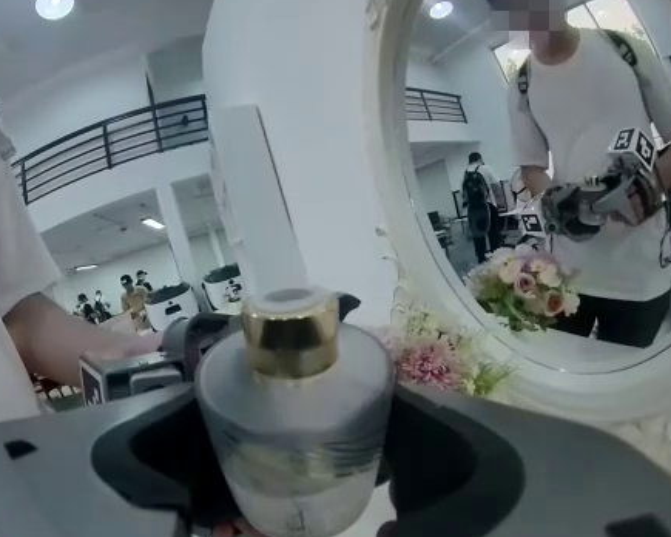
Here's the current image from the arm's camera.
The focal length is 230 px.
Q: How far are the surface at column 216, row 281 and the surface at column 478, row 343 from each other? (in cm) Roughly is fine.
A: 230
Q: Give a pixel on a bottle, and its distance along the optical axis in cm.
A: column 292, row 426, 5 centimetres
